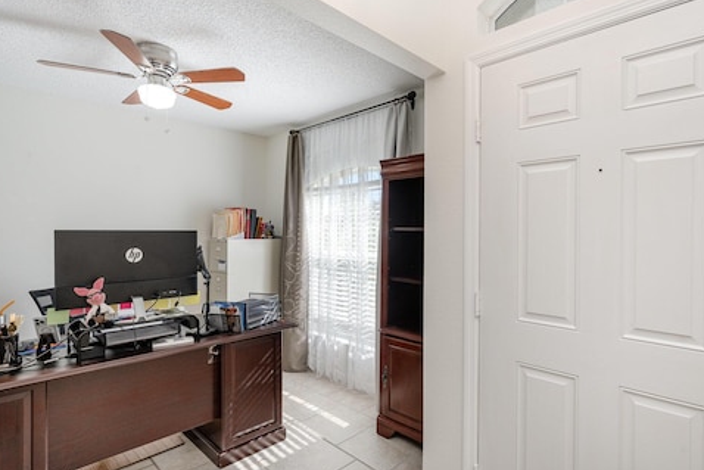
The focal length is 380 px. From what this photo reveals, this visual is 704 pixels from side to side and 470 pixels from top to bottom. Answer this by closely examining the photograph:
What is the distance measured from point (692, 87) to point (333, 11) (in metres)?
1.17

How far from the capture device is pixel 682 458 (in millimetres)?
1105

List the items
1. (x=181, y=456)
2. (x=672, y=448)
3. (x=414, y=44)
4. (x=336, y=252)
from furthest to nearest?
(x=336, y=252)
(x=181, y=456)
(x=414, y=44)
(x=672, y=448)

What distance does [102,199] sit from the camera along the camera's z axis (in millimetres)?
3646

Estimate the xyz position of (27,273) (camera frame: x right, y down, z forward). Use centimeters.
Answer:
(-265, 31, 334)

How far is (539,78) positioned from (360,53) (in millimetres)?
1394

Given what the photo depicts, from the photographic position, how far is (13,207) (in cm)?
327

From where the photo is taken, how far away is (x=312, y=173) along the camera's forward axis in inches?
153

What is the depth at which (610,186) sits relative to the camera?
1213 millimetres

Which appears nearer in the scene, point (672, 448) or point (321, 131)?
point (672, 448)

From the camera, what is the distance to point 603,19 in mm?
1212

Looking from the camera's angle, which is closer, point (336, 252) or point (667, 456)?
point (667, 456)

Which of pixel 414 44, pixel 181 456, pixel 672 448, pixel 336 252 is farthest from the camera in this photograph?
pixel 336 252

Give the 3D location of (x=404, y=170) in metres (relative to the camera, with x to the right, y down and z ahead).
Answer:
(0.35, -0.43, 2.42)

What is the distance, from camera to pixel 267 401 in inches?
101

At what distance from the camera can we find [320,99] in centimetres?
329

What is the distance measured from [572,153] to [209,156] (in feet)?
12.5

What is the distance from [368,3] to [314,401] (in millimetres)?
2911

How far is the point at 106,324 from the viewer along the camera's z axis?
211 centimetres

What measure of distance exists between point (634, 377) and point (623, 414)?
134 mm

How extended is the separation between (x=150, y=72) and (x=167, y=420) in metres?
1.98

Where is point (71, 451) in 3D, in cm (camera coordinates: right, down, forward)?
(-135, 105, 198)

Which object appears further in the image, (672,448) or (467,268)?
(467,268)
